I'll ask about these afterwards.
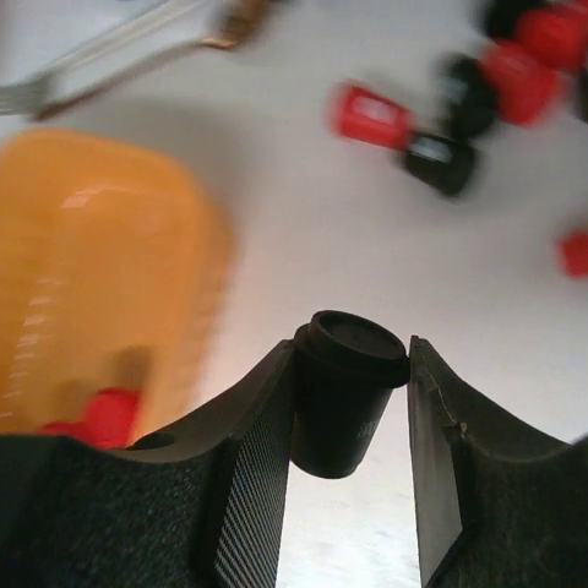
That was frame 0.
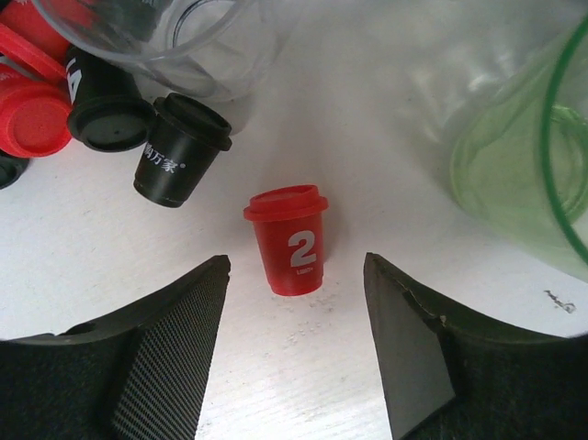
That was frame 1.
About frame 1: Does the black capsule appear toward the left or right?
left
